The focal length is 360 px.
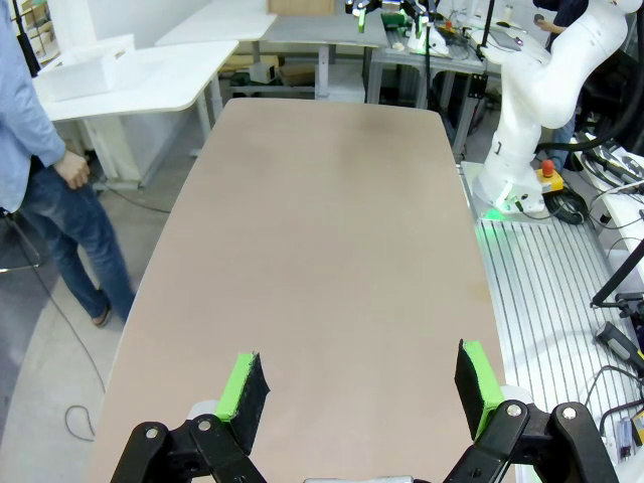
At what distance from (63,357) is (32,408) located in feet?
0.893

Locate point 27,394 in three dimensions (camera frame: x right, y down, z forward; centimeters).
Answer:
(-119.7, 60.7, 109.8)

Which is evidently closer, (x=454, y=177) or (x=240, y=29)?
(x=454, y=177)

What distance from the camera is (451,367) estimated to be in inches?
21.54

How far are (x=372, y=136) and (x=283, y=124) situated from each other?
0.259m

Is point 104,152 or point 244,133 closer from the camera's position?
point 244,133

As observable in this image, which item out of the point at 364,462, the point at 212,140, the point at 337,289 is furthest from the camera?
the point at 212,140

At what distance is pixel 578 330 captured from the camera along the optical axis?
0.719 m

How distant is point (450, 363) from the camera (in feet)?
1.811

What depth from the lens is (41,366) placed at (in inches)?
46.85

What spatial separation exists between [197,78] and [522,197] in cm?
119.4

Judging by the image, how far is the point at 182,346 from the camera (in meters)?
0.522

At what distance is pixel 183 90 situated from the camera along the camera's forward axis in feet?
3.772

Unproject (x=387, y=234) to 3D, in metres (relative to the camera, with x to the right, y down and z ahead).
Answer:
(0.151, -0.030, 0.737)

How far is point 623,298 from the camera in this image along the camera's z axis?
2.145 feet

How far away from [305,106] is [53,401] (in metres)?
1.467

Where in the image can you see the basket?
(96, 70)

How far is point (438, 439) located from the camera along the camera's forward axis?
464mm
